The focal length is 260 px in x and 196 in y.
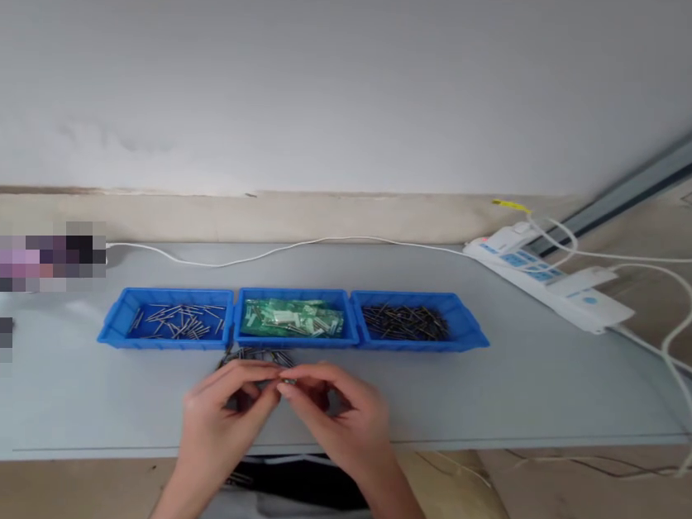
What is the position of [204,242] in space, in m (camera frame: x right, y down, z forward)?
(-0.266, -0.047, 0.448)

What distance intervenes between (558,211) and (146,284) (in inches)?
27.99

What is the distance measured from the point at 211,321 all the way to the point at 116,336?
0.12 meters

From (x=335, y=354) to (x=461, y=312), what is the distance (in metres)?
0.18

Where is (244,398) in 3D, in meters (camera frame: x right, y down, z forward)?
(-0.101, 0.192, 0.241)

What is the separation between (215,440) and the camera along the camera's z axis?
0.18 meters

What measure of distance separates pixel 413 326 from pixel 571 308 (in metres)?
0.25

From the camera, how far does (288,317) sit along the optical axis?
31.6cm

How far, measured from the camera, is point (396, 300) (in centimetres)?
40.2

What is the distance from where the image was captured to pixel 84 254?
1.050ft

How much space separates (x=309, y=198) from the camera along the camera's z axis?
16.63 inches

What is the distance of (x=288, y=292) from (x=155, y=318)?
0.19 metres

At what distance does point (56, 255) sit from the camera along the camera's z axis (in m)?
0.28

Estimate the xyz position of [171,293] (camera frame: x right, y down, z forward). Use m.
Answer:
(-0.235, 0.061, 0.302)

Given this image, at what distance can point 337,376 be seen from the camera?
22.6 cm

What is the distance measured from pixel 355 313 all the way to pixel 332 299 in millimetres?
48

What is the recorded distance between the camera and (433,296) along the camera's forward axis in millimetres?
414

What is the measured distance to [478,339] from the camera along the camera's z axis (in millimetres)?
371
